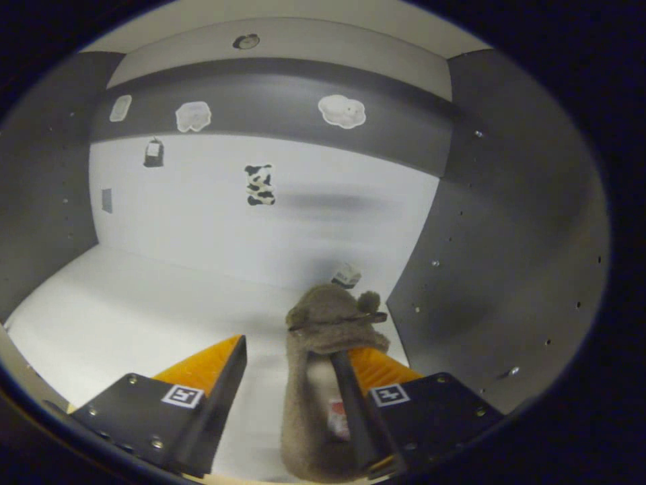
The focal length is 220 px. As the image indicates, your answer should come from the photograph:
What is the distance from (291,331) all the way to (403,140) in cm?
23.5

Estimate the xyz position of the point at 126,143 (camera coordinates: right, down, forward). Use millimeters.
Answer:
(-256, -159, 168)

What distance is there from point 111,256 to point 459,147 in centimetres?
52.6

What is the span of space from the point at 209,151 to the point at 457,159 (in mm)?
272

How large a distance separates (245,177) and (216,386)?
0.710 ft

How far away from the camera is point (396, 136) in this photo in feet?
0.651

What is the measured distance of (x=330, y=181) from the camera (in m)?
0.221

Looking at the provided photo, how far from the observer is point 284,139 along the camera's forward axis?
19.7cm

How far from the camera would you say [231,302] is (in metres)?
0.241

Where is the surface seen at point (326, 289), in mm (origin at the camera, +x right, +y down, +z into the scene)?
(4, 44, 175)

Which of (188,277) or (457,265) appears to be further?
(188,277)

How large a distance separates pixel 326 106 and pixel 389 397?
257 mm

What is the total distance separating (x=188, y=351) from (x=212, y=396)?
0.424ft

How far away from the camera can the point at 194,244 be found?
24.8 centimetres

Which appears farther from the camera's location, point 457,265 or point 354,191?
point 354,191

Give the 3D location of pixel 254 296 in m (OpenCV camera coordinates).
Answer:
(-0.088, 0.080, 0.263)

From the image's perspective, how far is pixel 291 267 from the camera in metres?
0.269

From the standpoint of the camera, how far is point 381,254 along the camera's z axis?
26.6 cm

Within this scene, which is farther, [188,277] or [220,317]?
[188,277]

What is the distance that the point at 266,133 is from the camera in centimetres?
19.2

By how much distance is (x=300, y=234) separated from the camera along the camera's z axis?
0.249 m
